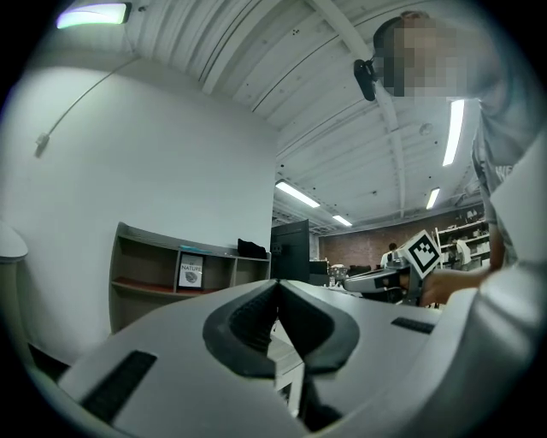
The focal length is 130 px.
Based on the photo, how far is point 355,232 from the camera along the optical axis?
15.341 ft

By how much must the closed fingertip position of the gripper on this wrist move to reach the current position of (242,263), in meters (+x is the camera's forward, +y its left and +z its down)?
(0.750, 0.237, 0.265)

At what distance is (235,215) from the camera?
905 millimetres

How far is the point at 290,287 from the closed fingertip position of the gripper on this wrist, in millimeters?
14

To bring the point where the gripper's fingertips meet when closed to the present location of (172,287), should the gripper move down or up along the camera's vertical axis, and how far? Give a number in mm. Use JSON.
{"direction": "down", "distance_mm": 311}

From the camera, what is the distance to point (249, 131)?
1185mm

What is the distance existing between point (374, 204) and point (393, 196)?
0.612m

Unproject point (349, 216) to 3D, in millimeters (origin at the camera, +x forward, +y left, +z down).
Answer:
(4204, -2621, -87)

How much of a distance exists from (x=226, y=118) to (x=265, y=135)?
48.9cm

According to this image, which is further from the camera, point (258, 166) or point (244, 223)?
point (258, 166)

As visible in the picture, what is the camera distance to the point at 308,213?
4.002 metres

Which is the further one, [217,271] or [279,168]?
[279,168]

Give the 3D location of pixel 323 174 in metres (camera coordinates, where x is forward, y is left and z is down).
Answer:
(2.359, -0.945, -0.868)

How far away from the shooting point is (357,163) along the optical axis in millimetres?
1965

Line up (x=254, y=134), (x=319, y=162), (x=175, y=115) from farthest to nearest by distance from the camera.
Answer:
1. (x=319, y=162)
2. (x=254, y=134)
3. (x=175, y=115)

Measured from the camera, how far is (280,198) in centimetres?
328.4

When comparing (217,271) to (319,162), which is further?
(319,162)

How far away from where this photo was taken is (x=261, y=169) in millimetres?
1184

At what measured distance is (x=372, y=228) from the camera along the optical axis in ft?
13.746

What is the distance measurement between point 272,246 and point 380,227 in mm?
4688

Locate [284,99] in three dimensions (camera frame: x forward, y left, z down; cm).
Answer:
(115.1, -10.3, -134.5)

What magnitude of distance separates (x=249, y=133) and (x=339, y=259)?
5237mm

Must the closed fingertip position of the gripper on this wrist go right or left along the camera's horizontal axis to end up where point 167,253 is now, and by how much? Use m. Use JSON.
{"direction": "left", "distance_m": 0.595}

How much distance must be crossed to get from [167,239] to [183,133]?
750 millimetres

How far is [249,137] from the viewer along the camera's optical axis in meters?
1.158

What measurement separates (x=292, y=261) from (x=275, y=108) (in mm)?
1767

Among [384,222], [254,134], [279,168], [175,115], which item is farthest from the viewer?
[384,222]
